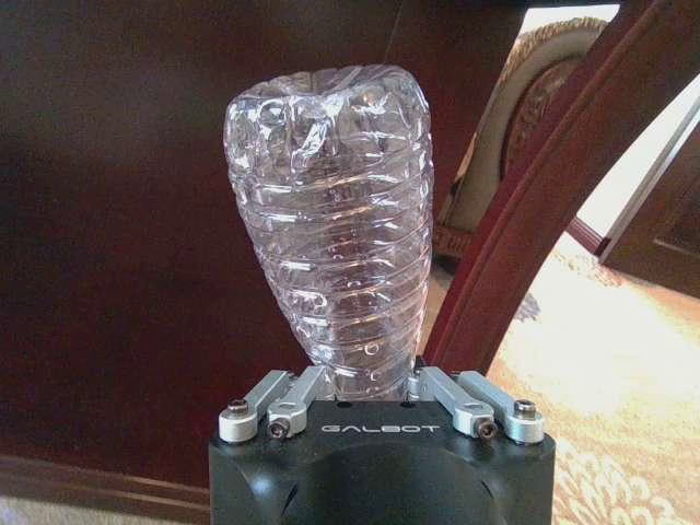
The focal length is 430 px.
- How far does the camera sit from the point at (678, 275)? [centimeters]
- About 180.7 cm from the camera.
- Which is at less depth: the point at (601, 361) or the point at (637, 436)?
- Should be the point at (637, 436).
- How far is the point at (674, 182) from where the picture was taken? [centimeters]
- Roughly 165.8 cm from the viewpoint.
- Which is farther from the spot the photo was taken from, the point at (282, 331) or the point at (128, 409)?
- The point at (282, 331) is the farther one.
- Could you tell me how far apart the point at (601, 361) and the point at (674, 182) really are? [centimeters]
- About 97.5 cm, straight-line.
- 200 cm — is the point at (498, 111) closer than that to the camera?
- yep
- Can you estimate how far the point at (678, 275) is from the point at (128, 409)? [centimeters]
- ~211.6 cm
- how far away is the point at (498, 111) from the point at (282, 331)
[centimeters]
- 74.8 cm
